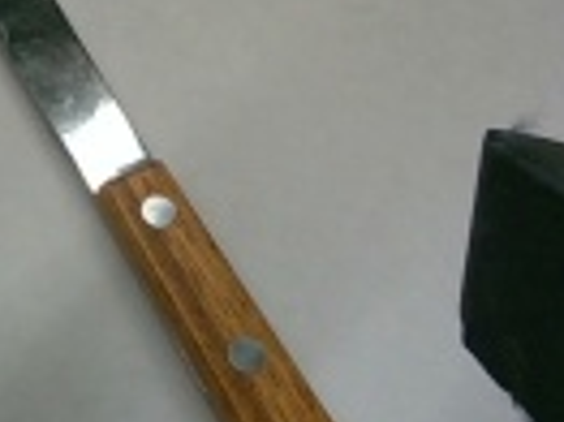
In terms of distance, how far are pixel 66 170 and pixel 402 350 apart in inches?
2.62

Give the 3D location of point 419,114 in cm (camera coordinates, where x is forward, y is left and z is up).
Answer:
(19.6, -2.6, 2.0)

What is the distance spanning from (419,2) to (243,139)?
0.185ft

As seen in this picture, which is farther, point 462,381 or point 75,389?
point 462,381

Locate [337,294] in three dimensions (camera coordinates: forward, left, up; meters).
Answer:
(0.173, -0.009, -0.015)

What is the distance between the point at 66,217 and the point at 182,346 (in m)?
0.03

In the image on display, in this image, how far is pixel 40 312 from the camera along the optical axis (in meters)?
0.15

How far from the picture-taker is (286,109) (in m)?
0.19

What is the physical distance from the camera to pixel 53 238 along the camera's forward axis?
6.32 inches

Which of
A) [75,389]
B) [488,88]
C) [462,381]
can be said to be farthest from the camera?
[488,88]

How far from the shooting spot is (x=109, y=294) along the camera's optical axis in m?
0.16

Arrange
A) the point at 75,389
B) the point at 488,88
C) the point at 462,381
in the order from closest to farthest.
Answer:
the point at 75,389
the point at 462,381
the point at 488,88

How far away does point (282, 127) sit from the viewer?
18.5cm

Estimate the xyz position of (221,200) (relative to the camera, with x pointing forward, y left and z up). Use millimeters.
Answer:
(174, 12, 2)

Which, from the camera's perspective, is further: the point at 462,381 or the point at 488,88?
the point at 488,88

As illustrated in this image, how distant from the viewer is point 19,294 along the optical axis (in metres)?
0.15

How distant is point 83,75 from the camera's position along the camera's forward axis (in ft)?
0.57

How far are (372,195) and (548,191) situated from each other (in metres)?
0.09

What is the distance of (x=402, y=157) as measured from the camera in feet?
0.62

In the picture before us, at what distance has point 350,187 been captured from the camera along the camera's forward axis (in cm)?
18.3
